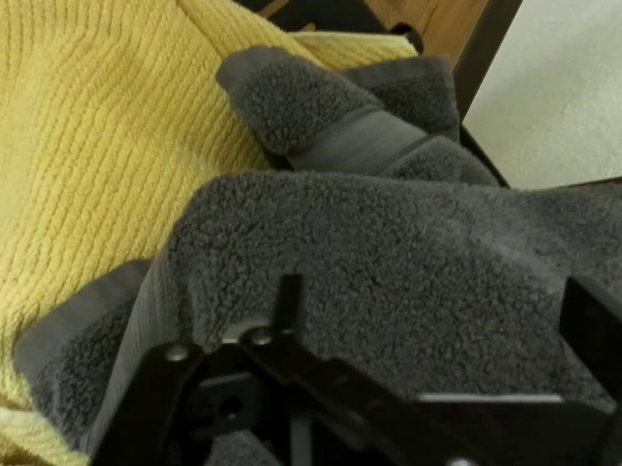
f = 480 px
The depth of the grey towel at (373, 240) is 0.200 meters.
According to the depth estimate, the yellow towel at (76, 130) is 0.250 meters from the camera.
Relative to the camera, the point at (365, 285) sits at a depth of 0.195 meters.
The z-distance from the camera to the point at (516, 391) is 0.167 meters.
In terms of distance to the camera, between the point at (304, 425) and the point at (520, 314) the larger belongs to the point at (520, 314).
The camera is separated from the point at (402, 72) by 0.319 meters.
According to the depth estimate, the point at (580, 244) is 0.210 meters from the camera.
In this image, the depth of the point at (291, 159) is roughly 0.250 meters.
